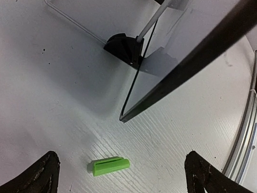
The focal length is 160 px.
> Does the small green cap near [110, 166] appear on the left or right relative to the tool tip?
That's left.
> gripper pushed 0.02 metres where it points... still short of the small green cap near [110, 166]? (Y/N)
Y
